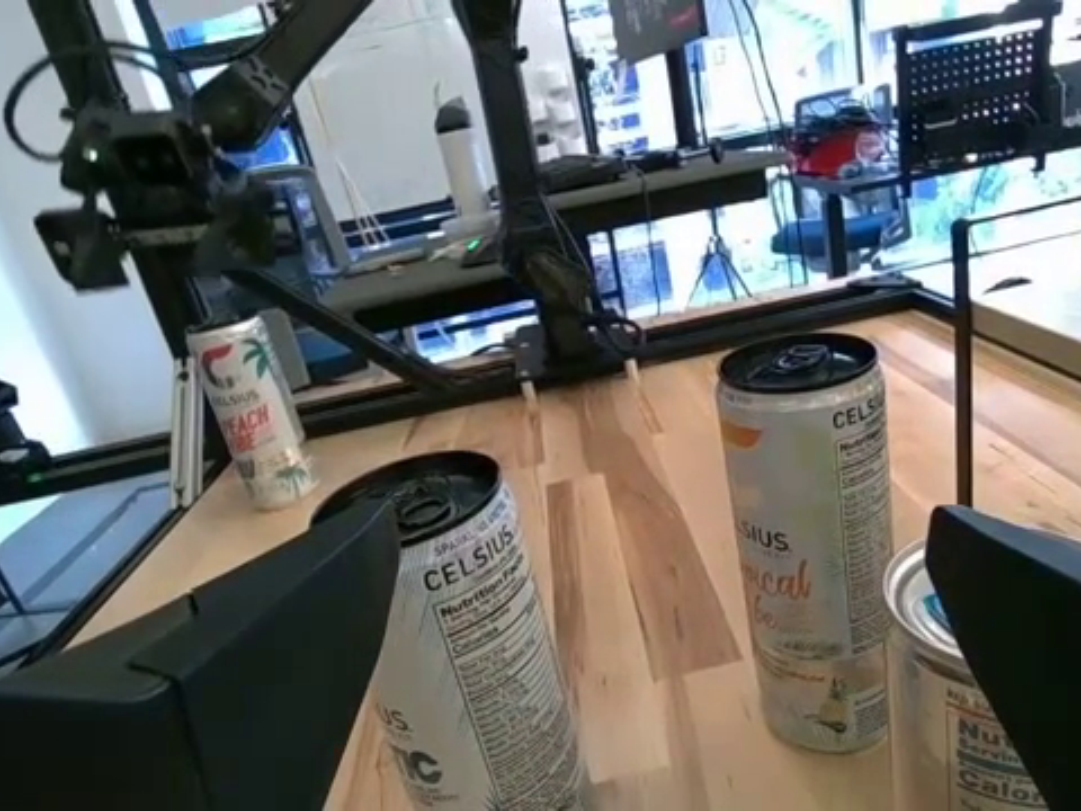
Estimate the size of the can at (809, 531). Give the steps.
Physical size ≈ 16.1 cm
Edges: (797, 337), (823, 751)
Apparent size = √((823 - 797)² + (751 - 337)²) = 415 px
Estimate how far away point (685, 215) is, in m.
1.18
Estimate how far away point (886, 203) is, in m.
3.03
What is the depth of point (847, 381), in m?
0.23
